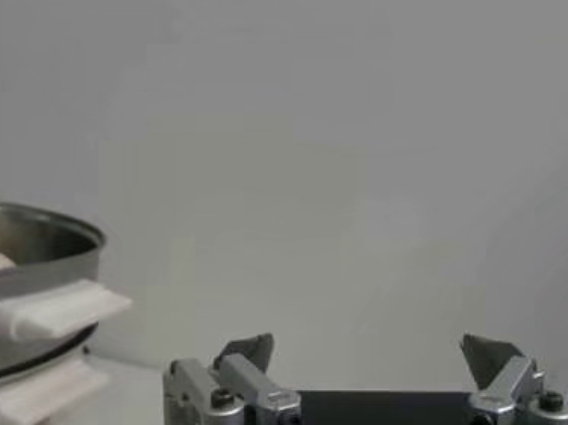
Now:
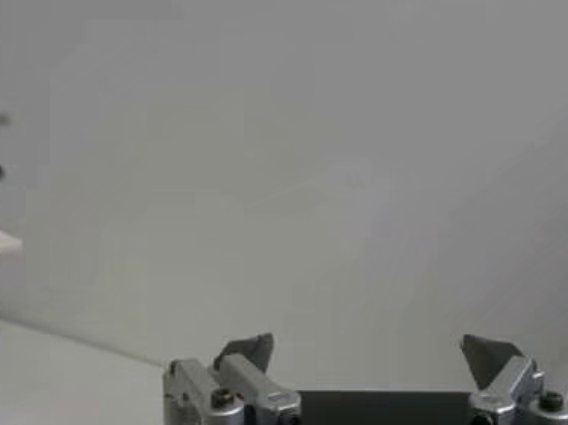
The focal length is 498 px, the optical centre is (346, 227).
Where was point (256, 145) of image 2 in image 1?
[313, 181]
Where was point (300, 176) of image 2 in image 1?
[356, 206]
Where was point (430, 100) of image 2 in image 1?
[475, 124]
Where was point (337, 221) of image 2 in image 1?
[394, 246]
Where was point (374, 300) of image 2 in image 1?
[436, 318]
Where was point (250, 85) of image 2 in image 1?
[303, 126]
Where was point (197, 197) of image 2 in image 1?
[262, 233]
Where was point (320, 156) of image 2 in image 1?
[373, 186]
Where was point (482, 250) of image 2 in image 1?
[537, 264]
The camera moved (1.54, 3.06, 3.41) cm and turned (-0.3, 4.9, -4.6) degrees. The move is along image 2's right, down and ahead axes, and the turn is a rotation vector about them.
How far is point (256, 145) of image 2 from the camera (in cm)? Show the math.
Same point in image 1: (313, 181)
Lens distortion: small
Corrected for the turn = (313, 181) rotated by (0.3, -4.9, 4.6) degrees = (274, 174)
Shift in y = 174 - 145 = 29 px
Pixels from centre = 174 - 227 = -53 px
Depth = (focal length · move down - pixels from centre · move ahead) / shift = (498 · 3.06 - (-53) · 3.41) / 29 = (1523.88 - (-180.73)) / 29 = 1704.61 / 29 = 58.8 cm
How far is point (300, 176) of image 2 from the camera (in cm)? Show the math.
Same point in image 1: (356, 206)
Lens distortion: small
Corrected for the turn = (356, 206) rotated by (0.3, -4.9, 4.6) degrees = (315, 203)
Shift in y = 203 - 176 = 27 px
Pixels from centre = 203 - 227 = -24 px
Depth = (focal length · move down - pixels from centre · move ahead) / shift = (498 · 3.06 - (-24) · 3.41) / 27 = (1523.88 - (-81.84)) / 27 = 1605.72 / 27 = 59.5 cm
